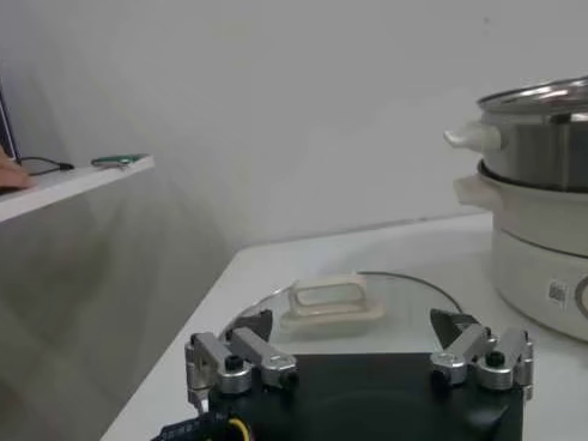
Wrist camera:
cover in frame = Yep
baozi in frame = Nope
